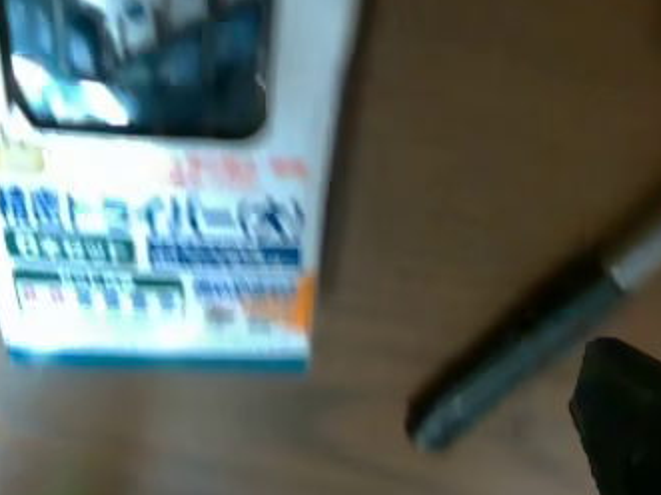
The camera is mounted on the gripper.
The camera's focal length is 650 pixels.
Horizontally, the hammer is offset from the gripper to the right.
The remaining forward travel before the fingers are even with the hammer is 2.7 inches.
